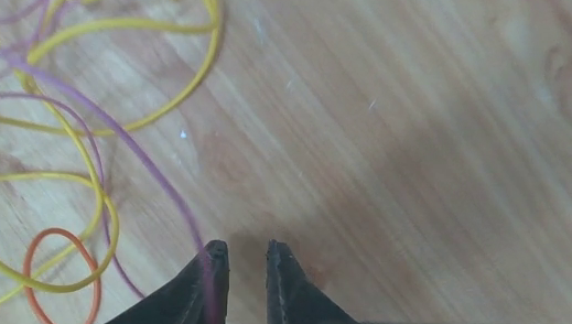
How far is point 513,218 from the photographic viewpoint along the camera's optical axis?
0.496 ft

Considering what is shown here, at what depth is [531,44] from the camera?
0.14m

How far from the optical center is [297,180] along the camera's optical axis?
152 mm

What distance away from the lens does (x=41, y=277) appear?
15.9 centimetres

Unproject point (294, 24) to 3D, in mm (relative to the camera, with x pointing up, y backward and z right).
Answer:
(41, -145, 2)

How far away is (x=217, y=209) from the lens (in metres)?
0.15

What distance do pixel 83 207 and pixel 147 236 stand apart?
0.077 feet

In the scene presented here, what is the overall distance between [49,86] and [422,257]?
0.13 metres

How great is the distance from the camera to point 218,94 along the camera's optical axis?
0.488 ft

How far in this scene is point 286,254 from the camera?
0.13m

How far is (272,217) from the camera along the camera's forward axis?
0.15 metres

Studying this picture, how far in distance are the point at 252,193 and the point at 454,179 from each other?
0.208 feet

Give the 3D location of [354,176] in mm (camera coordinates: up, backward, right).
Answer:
(-5, -151, 21)

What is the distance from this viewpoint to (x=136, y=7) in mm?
146

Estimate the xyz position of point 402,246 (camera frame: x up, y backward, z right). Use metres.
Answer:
(-0.027, -0.154, 0.038)

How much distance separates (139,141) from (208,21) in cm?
4.4

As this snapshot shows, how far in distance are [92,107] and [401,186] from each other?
0.10 m

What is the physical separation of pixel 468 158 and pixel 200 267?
0.09 m
